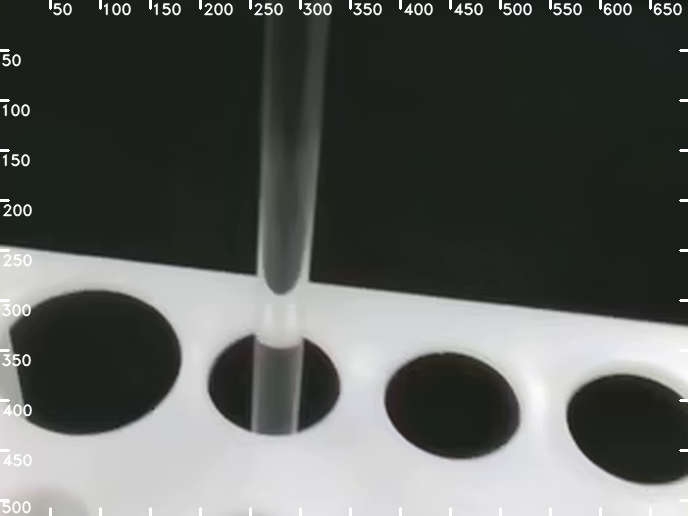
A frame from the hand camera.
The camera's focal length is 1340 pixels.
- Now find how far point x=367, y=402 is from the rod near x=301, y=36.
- It comes to 6.3 cm.
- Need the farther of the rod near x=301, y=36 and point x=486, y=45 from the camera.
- The farther one is point x=486, y=45.
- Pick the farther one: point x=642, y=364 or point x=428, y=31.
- The more distant is point x=428, y=31.
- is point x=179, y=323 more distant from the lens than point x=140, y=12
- no
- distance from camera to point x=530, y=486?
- Around 20.7 cm.
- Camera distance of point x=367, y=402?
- Somewhere near 21.4 cm.
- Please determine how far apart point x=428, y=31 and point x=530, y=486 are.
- roughly 22.3 cm
